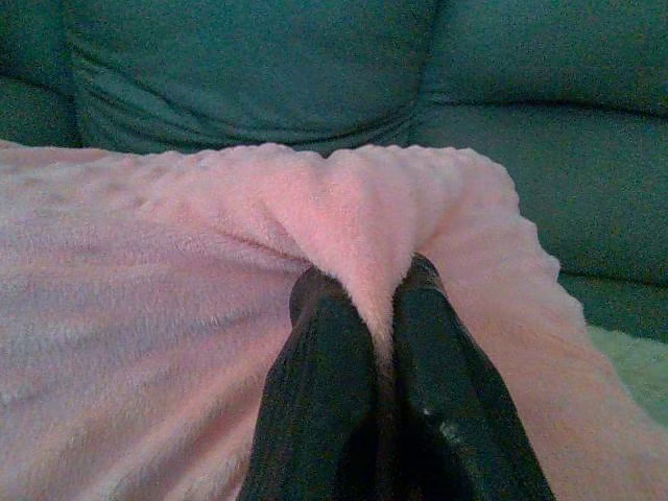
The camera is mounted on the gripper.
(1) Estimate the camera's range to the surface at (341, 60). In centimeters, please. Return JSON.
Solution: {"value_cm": 52}
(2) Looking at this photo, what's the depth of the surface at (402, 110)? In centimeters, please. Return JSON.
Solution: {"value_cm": 58}
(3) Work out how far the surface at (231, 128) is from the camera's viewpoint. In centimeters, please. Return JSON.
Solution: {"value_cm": 54}
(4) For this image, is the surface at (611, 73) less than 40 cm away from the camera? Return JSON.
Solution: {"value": false}
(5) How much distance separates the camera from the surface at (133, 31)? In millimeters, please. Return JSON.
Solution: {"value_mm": 507}
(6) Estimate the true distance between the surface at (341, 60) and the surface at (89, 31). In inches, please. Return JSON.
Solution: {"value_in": 13}
